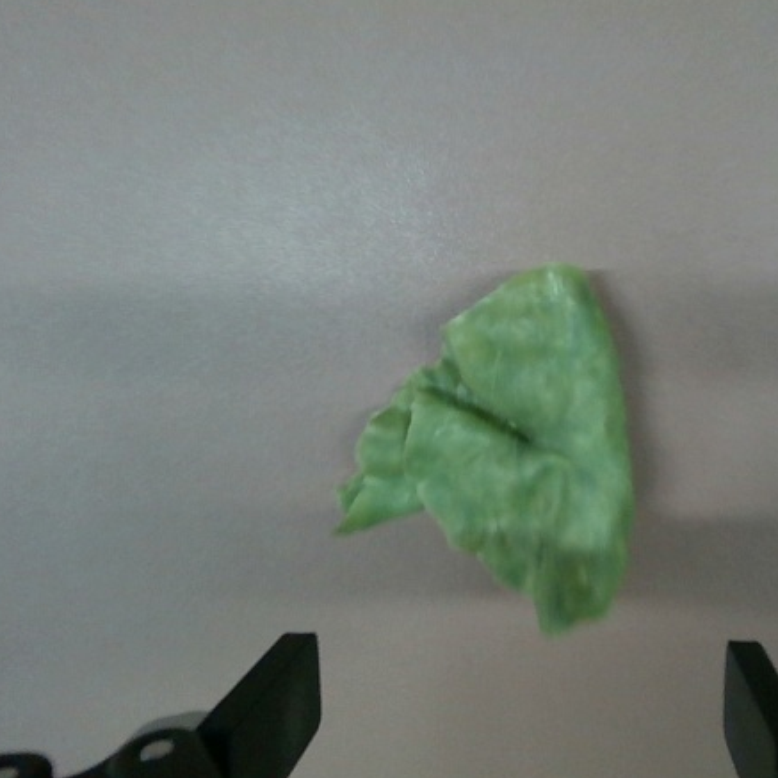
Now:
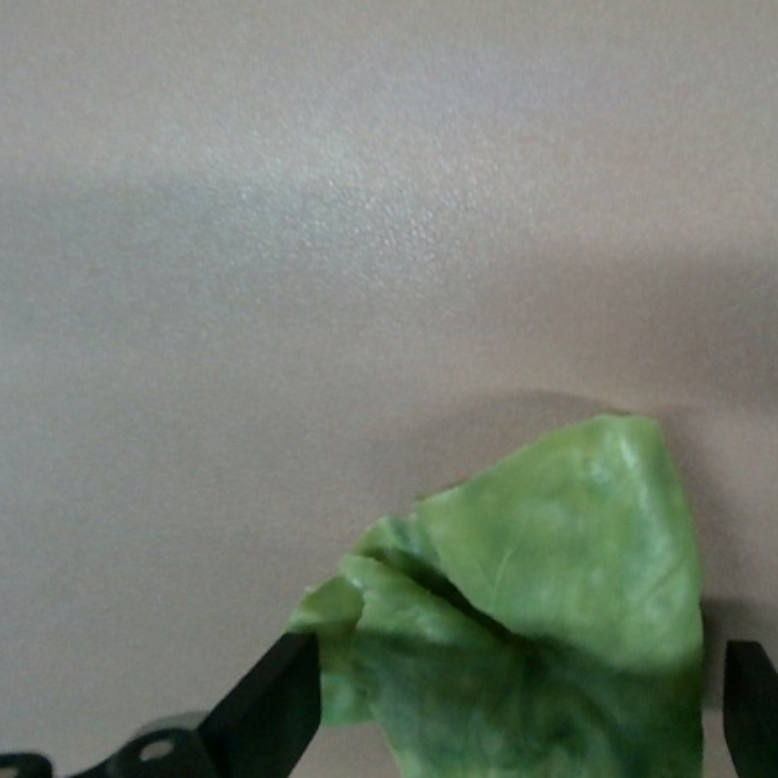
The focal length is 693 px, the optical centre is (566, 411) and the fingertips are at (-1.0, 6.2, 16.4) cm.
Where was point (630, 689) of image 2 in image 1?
[579, 436]
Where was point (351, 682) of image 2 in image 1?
[405, 480]
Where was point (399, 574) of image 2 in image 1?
[432, 395]
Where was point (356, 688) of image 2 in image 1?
[409, 483]
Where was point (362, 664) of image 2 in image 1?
[412, 458]
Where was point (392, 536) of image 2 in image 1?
[425, 379]
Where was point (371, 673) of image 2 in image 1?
[419, 464]
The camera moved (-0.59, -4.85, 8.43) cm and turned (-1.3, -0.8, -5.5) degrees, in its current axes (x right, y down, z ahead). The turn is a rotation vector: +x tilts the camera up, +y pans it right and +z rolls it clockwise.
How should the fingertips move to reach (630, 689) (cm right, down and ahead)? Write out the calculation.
Same point in image 1: (579, 436)
Lens distortion: small
Without the rotation = (579, 436) rotated by (1.3, 0.8, 5.5) degrees = (587, 422)
Parallax in y = 422 - 689 = -267 px
Pixels from centre = 422 - 411 = 11 px
Depth = (focal length * move down - pixels from centre * move ahead) / parallax = (693 * (-4.85) - 11 * 8.43) / (-267) = (-3361.05 - 92.73) / (-267) = -3453.78 / (-267) = 12.9 cm
Right of the camera = (x - centre x) * depth / focal length = (630 - 566) * 12.9 / 693 = 1.2 cm
Down from the camera = (y - centre y) * depth / focal length = (689 - 411) * 12.9 / 693 = 5.2 cm
Offset = (right, down, depth) - fingertips = (1.2, 5.2, 12.9) - (-1.0, 6.2, 16.4) = (2.2, -1.0, -3.5) cm
Between the fingers? maybe
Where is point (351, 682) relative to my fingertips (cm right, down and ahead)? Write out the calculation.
Same point in image 1: (405, 480)
Lens distortion: small
Without the rotation = (405, 480) rotated by (1.3, 0.8, 5.5) degrees = (410, 449)
Parallax in y = 449 - 682 = -233 px
Pixels from centre = 449 - 411 = 38 px
Depth = (focal length * move down - pixels from centre * move ahead) / parallax = (693 * (-4.85) - 38 * 8.43) / (-233) = (-3361.05 - 320.34) / (-233) = -3681.39 / (-233) = 15.8 cm
Right of the camera = (x - centre x) * depth / focal length = (351 - 566) * 15.8 / 693 = -4.9 cm
Down from the camera = (y - centre y) * depth / focal length = (682 - 411) * 15.8 / 693 = 6.2 cm
Offset = (right, down, depth) - fingertips = (-4.9, 6.2, 15.8) - (-1.0, 6.2, 16.4) = (-3.9, 0.0, -0.6) cm
Between the fingers? maybe
